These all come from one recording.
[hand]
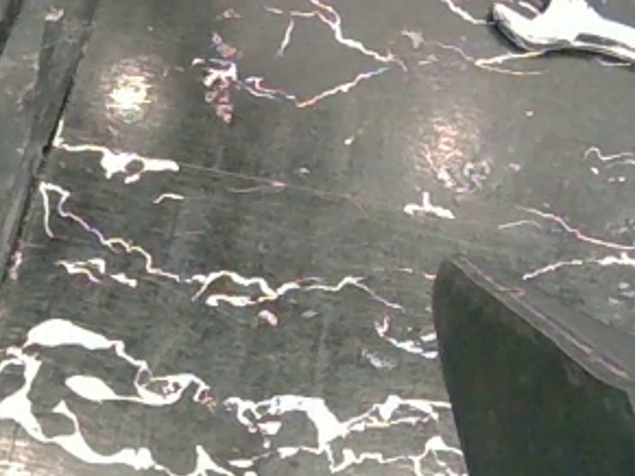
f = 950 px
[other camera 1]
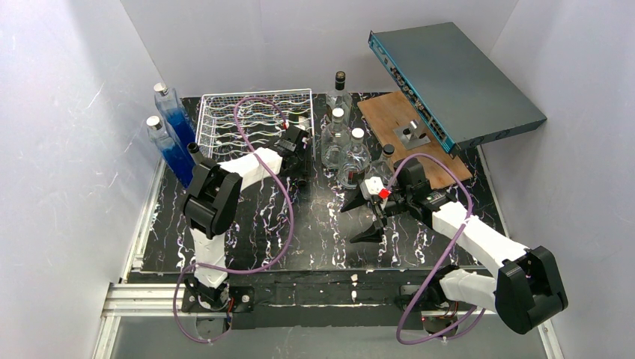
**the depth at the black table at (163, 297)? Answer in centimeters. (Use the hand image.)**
Somewhere near 30.7 cm.

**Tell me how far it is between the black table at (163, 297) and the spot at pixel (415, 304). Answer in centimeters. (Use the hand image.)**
About 8.2 cm.

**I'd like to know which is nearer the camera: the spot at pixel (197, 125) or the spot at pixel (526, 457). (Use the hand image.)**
I'd say the spot at pixel (526, 457).

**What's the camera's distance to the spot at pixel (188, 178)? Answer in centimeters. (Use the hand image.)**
I'd say 32.5 cm.

